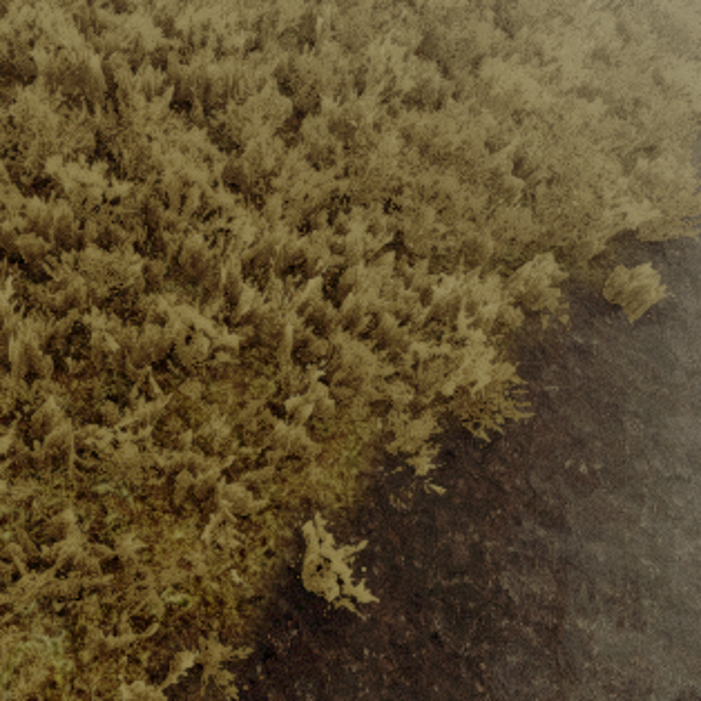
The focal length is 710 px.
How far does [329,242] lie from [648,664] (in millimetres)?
3677

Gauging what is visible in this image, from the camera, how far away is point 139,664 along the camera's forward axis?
11.5 ft

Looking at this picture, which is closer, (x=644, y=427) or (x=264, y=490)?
(x=264, y=490)

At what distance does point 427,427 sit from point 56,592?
8.12 feet

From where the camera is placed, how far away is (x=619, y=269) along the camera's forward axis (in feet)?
21.6

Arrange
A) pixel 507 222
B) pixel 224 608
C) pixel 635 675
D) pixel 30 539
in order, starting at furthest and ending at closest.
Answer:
pixel 507 222
pixel 635 675
pixel 224 608
pixel 30 539

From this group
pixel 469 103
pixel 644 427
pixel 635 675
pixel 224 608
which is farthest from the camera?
pixel 469 103

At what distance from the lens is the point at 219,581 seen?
3.91m

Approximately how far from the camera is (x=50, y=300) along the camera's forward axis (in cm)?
421

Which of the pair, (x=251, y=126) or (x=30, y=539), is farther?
(x=251, y=126)

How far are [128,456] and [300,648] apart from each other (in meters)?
1.45

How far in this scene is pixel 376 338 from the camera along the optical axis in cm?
532

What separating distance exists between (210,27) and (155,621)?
15.0ft

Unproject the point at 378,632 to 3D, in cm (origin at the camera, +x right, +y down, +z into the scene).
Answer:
(15, 168, 415)

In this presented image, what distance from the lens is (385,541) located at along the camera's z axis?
4504 mm

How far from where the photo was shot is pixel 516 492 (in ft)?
16.9

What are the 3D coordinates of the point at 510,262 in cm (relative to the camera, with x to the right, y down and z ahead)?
(135, -74, 650)

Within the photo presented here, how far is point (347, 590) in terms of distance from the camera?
3.80 metres

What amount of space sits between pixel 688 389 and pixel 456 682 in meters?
3.67

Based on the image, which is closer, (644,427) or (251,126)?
(251,126)

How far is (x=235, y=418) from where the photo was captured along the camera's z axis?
453 cm

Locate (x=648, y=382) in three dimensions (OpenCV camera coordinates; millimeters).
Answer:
(2496, 308, 6381)

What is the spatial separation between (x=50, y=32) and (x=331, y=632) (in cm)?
463
